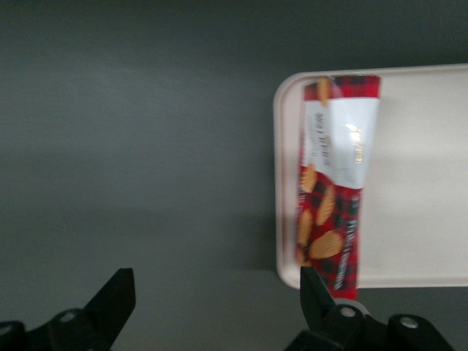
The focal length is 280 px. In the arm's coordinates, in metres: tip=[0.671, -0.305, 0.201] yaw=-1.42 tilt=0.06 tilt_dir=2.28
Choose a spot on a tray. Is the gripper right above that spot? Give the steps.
Tray: at (413, 244)
Going straight down, the gripper lands at: (233, 191)
Error right in the image ≈ 0.224 m
Error up in the image ≈ -0.066 m
Image right, in the arm's axes = (cos(yaw), sin(yaw)) = (cos(-1.42), sin(-1.42)) = (0.150, -0.989)
Image up, in the arm's axes = (-sin(yaw), cos(yaw)) = (0.989, 0.150)
Move = error right × image right + error up × image up = 0.224 × (0.150, -0.989) + (-0.066) × (0.989, 0.150) = (-0.032, -0.231) m
New position = tip + move = (0.671, -0.305) + (-0.032, -0.231) = (0.639, -0.536) m
Distance to move = √((-0.032)² + (-0.231)²) = 0.233 m
Lined up (within 0.02 m)? 0.233 ≥ 0.02, so no
